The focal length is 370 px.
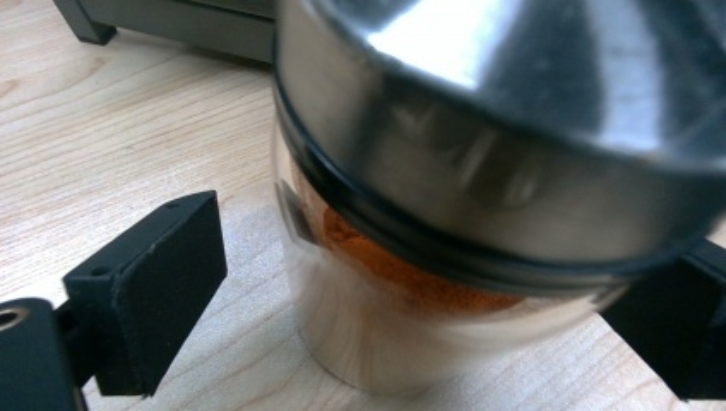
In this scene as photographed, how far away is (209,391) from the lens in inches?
4.26

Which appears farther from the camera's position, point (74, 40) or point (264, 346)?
point (74, 40)

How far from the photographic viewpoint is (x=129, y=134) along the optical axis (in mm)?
143

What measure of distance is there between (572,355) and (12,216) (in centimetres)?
19.3

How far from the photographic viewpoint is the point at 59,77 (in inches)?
5.84

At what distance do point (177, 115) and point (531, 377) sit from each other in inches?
6.42

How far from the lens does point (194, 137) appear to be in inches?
5.81

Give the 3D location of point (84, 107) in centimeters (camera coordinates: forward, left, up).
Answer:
(14.5, 11.0, 3.9)

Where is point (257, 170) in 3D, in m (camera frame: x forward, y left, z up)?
(0.145, 0.041, 0.014)

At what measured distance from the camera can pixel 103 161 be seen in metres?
0.136

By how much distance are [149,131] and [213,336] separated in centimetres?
8.5

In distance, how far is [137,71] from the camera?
0.157 m

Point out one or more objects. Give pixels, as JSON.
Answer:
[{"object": "jar", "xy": [444, 326]}]

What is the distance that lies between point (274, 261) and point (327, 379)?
0.042 meters

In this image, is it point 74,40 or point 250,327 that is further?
point 74,40

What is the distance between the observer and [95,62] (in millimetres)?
155

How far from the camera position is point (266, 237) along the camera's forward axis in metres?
0.133
